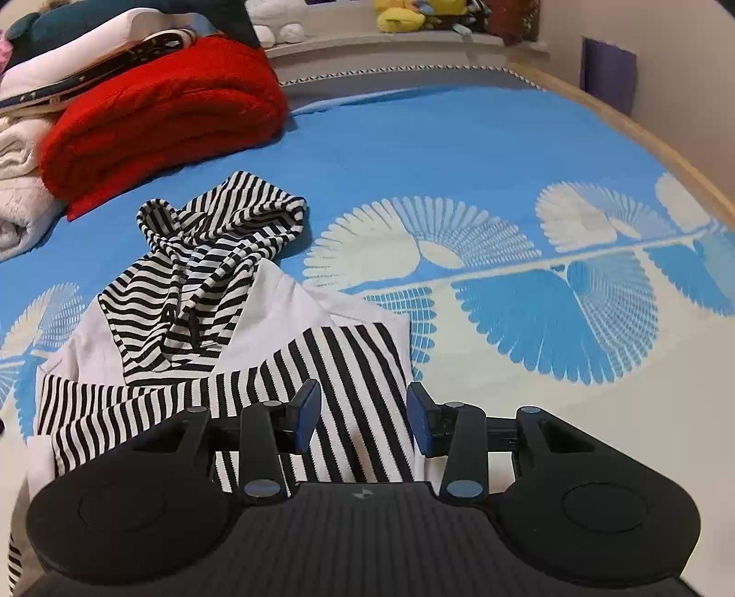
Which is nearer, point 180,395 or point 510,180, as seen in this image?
point 180,395

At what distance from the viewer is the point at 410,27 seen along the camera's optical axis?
0.833m

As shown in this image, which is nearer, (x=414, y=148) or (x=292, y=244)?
(x=292, y=244)

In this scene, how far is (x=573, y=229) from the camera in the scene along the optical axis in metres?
0.387

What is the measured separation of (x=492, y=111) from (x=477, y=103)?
2.51 inches

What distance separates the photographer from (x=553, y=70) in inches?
35.19

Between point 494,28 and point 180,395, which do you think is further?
point 494,28

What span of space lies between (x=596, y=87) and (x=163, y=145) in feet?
4.071

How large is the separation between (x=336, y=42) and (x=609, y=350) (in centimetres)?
110.3

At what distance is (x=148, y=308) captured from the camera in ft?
1.189

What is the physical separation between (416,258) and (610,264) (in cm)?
25.0

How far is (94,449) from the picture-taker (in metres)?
0.245

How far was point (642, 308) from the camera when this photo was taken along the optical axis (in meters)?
0.298

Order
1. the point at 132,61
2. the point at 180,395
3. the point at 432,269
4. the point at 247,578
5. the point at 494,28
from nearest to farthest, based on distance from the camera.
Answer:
the point at 247,578 < the point at 180,395 < the point at 432,269 < the point at 132,61 < the point at 494,28

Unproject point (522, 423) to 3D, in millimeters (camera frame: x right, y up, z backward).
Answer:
(42, -30, -81)

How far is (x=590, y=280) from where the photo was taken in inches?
13.07

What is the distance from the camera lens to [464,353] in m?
0.296

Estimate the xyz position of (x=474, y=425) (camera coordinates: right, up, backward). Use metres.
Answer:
(0.029, -0.030, -0.083)

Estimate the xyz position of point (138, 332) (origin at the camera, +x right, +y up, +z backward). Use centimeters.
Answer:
(-26.6, -2.8, -34.1)

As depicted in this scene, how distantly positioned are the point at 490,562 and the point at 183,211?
0.536 meters

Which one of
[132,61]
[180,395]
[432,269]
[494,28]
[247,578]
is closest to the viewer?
[247,578]

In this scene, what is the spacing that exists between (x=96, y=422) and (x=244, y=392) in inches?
7.00

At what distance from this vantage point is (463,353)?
29.6 centimetres
